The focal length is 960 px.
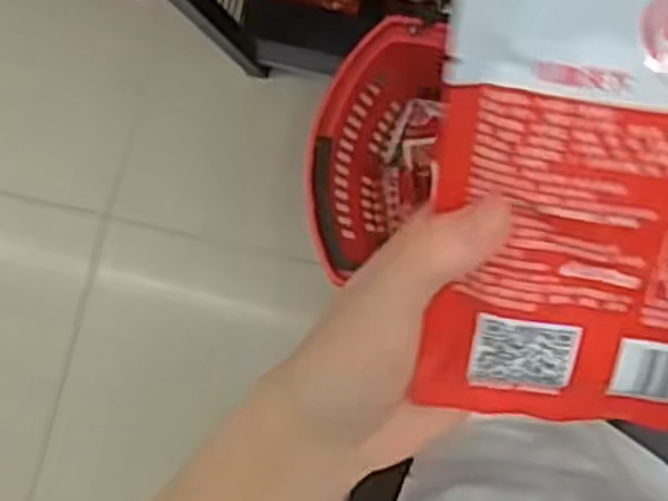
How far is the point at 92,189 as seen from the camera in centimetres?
161.8

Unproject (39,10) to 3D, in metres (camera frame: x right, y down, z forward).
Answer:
(-0.467, -0.387, 1.580)

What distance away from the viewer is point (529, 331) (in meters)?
0.28

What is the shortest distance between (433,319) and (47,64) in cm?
145.9

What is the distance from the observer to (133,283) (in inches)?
58.58

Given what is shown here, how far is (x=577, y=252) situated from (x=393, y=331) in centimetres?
5.7

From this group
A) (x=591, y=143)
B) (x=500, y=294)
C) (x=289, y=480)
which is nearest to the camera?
(x=591, y=143)

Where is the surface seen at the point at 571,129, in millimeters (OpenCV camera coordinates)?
(60, -31, 237)

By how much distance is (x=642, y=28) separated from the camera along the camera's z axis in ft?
0.72

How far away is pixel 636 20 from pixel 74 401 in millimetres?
1345

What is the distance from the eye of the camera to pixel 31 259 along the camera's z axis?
1641 millimetres

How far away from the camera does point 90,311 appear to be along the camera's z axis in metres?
1.45

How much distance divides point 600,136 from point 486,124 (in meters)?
0.03

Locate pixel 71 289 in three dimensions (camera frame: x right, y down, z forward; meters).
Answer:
(-0.417, 0.060, 1.626)

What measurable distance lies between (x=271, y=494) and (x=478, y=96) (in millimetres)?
168

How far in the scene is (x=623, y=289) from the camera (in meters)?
0.27

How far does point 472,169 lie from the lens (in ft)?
0.83

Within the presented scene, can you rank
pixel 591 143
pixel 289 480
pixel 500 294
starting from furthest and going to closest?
pixel 289 480 > pixel 500 294 > pixel 591 143

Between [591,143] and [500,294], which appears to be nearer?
[591,143]

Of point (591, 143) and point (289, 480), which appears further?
point (289, 480)

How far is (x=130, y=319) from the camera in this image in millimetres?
1499

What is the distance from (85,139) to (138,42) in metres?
0.18
